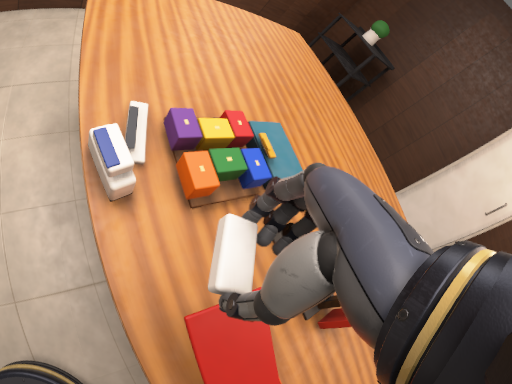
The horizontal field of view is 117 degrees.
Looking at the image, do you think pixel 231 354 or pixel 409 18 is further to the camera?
pixel 409 18

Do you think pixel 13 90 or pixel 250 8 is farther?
pixel 250 8

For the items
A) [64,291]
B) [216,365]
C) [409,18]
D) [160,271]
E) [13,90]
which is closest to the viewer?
[216,365]

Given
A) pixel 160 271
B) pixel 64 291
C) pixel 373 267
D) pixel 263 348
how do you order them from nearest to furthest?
pixel 373 267 → pixel 263 348 → pixel 160 271 → pixel 64 291

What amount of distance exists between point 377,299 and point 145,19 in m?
0.929

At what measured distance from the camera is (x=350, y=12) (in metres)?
2.544

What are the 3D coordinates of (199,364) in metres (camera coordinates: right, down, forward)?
(-0.079, 0.241, 0.288)

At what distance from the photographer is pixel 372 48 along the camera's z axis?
6.572 feet

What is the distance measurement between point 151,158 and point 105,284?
30.88 inches

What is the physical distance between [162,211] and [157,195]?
0.109 feet

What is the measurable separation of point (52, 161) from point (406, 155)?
3100mm

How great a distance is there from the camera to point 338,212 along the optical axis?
99mm

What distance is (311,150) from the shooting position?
2.724 ft

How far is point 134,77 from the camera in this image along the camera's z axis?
53.1 cm

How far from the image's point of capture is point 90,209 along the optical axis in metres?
0.368

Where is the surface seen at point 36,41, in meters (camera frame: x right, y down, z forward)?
(-1.540, -1.056, 1.053)

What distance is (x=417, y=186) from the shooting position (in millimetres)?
2271

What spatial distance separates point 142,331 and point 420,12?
3.429 metres

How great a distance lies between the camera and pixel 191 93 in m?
0.620

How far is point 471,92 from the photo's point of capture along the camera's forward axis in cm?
175.5

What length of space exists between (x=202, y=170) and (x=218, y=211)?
10.4 cm

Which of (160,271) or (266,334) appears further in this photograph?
(160,271)

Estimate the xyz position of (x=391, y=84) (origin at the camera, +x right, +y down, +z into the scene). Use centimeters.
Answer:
(155.8, -123.6, 242.5)
